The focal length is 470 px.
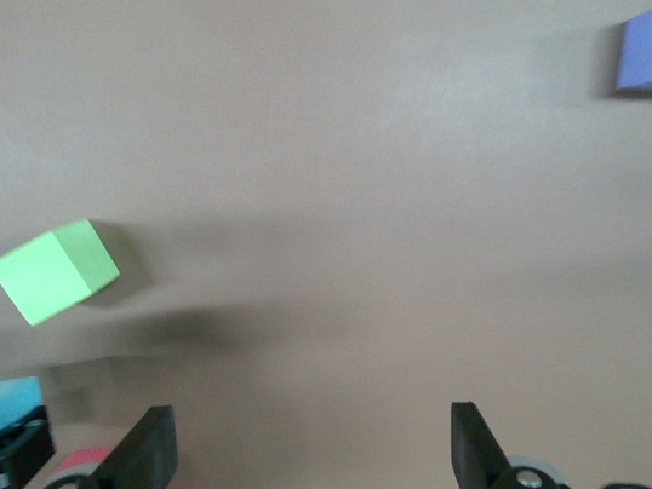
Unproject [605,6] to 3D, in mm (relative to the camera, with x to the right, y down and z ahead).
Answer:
(244, -208, 393)

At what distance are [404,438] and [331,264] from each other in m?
0.195

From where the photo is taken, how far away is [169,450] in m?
0.148

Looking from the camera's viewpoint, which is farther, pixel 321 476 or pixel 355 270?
pixel 321 476

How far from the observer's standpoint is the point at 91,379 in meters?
0.468

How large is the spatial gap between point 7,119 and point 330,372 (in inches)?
14.73

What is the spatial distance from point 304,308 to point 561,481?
0.316 meters

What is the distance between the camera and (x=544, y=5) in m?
0.395

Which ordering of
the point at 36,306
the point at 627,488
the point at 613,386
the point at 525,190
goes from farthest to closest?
the point at 613,386 → the point at 525,190 → the point at 36,306 → the point at 627,488

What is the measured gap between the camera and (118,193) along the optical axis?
0.434m

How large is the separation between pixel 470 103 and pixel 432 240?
0.128 meters

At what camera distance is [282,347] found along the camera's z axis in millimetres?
457

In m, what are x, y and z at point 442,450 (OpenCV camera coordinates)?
(0.119, 0.211, 0.474)

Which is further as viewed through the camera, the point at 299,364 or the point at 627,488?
the point at 299,364

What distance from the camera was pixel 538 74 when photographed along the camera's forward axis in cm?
40.5

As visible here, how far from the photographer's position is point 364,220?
433 mm

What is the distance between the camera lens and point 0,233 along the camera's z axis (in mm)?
444

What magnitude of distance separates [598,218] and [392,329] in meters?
0.221

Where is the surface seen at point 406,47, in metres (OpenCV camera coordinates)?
(0.071, -0.172, 0.405)

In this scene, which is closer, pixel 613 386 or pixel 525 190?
pixel 525 190

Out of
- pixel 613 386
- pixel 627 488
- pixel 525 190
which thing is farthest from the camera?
pixel 613 386

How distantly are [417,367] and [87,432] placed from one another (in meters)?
0.336

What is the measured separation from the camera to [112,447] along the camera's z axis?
0.481 metres
